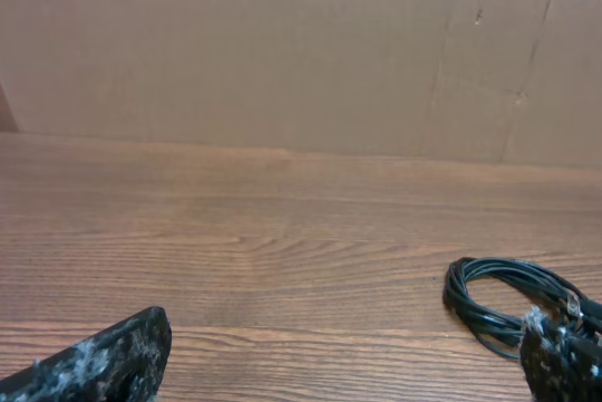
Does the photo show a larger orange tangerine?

nope

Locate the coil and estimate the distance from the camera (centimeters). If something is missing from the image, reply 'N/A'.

(508, 304), 33.8cm

